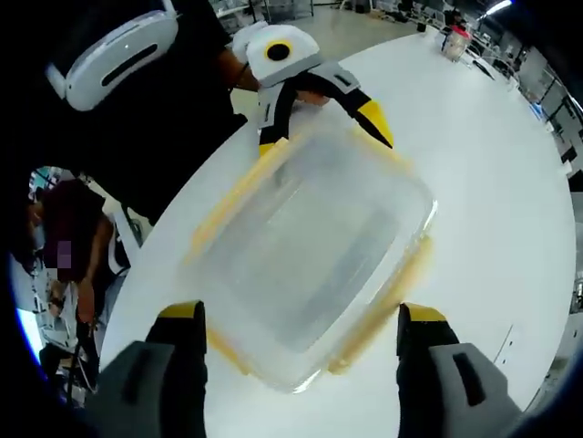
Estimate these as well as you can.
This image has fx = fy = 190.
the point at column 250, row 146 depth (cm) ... 25.2
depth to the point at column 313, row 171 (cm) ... 23.3
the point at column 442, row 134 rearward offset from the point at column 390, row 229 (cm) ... 3.7
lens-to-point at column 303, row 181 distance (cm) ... 23.0
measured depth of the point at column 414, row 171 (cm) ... 22.4
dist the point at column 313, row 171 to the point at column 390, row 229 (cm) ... 11.6
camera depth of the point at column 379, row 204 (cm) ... 21.4
